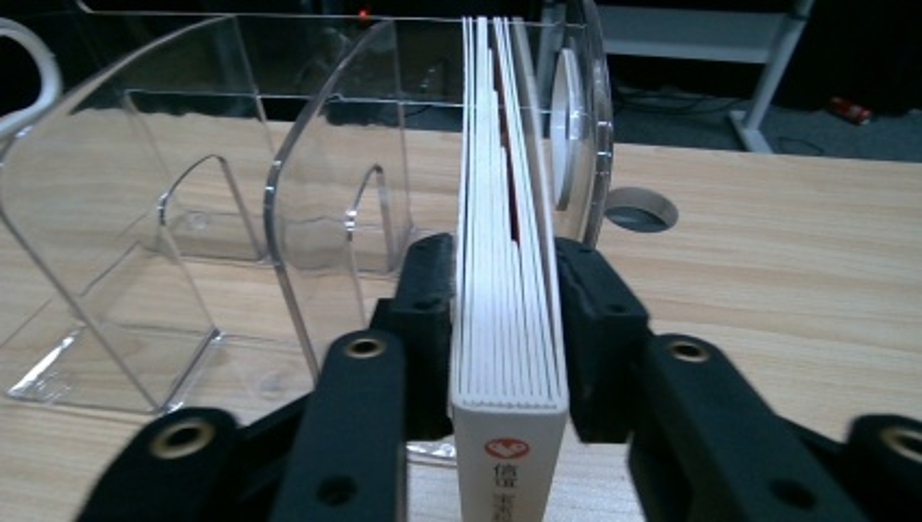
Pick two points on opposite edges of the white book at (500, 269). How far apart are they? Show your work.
Real span ≈ 1.9 cm
Edges: (457, 269), (555, 269)
Apparent span = 555 - 457 = 98 px
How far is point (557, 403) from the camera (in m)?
0.072
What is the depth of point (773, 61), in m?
1.466
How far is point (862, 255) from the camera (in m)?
0.275
